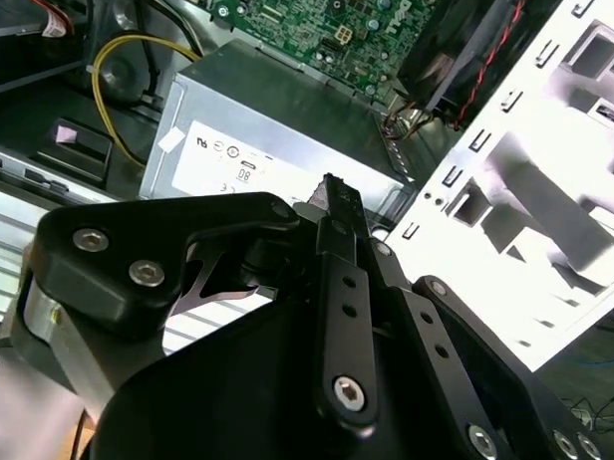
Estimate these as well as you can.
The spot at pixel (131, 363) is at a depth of 71 mm.
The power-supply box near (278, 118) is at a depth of 208 mm.
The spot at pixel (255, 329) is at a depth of 80 mm.
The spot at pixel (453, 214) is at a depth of 357 mm.
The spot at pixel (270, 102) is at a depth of 225 mm.
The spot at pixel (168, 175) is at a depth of 223 mm.
